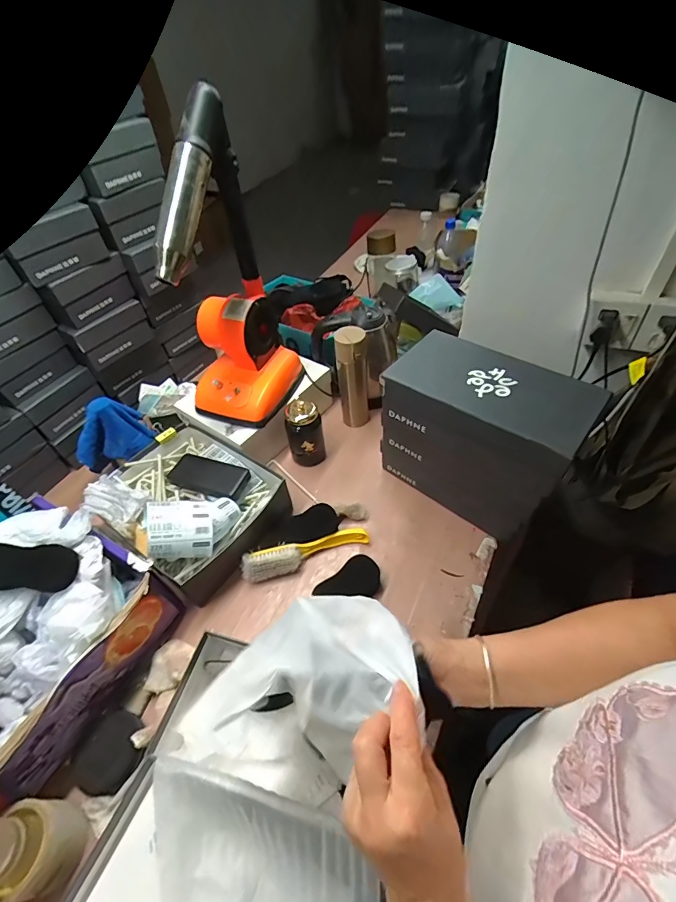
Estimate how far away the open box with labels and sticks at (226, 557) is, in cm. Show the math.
Edges: (112, 472), (237, 569)
True size across the line of sight ~ 30.6 cm
Apparent size = sqrt((237 - 112)**2 + (569 - 472)**2) = 158 px
Focal length ~ 400 px
Distance = focal length * true size / apparent size = 400 * 30.6 / 158 = 77.5 cm
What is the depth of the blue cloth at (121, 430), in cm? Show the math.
Edges: (79, 434), (157, 434)
True size across the line of sight ~ 15.9 cm
Apparent size = 157 - 79 = 78 px
Distance = focal length * true size / apparent size = 400 * 15.9 / 78 = 81.5 cm
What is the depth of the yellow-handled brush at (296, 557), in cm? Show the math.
Edges: (241, 571), (370, 538)
True size across the line of sight ~ 24.4 cm
Apparent size = sqrt((370 - 241)**2 + (571 - 538)**2) = 133 px
Distance = focal length * true size / apparent size = 400 * 24.4 / 133 = 73.4 cm
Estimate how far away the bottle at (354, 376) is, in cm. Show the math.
Edges: (350, 325), (353, 427)
True size across the line of sight ~ 22.9 cm
Apparent size = sqrt((353 - 350)**2 + (427 - 325)**2) = 102 px
Distance = focal length * true size / apparent size = 400 * 22.9 / 102 = 89.8 cm
